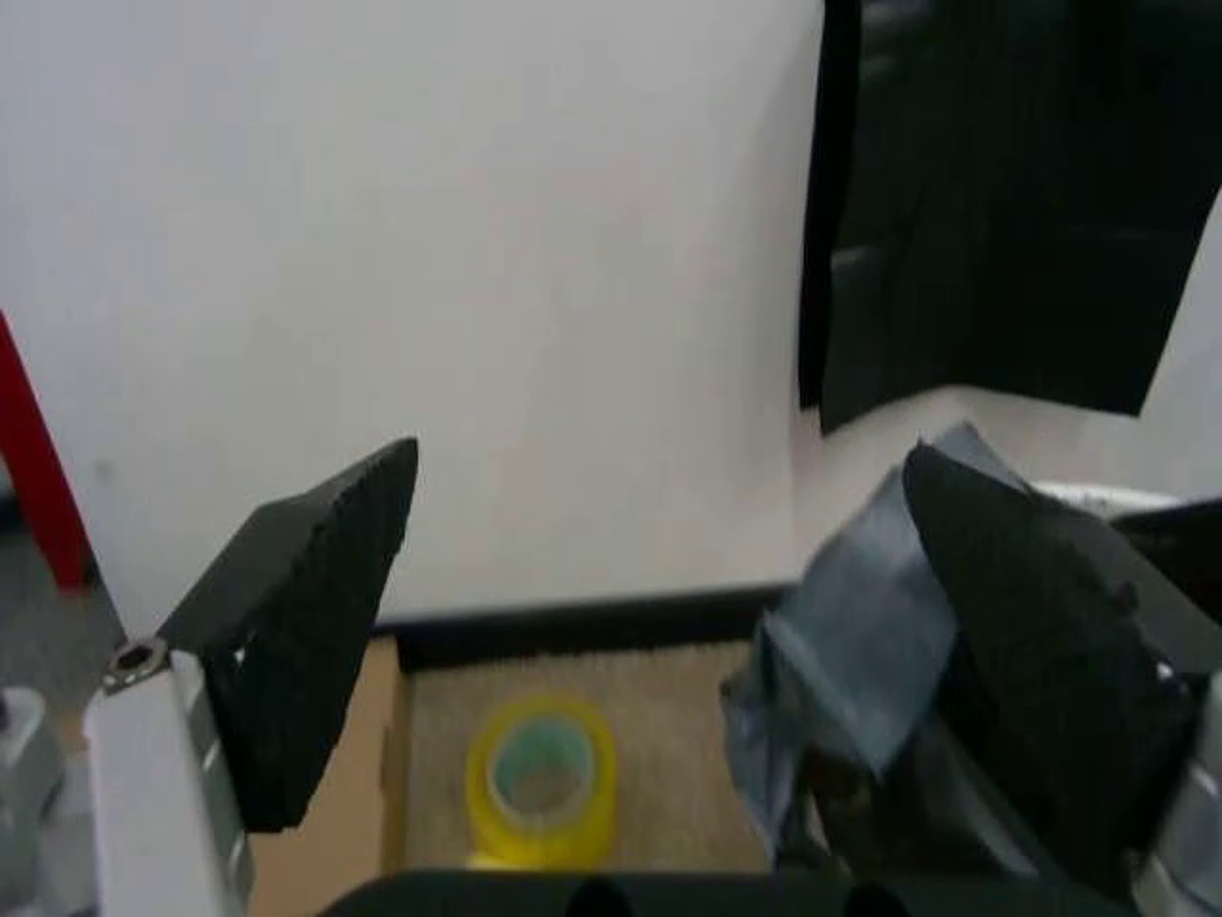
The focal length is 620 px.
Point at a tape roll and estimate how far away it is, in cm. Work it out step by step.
Pixel: (541, 763)
Edge pixels: (466, 782), (615, 782)
Size in pixels = 615 - 466 = 149 px
Physical size ≈ 11.9 cm
Distance from the camera = focal length · physical size / size in pixels = 620 · 11.9 / 149 = 49.5 cm
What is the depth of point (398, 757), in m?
0.513
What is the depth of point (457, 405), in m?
0.523
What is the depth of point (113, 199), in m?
0.434
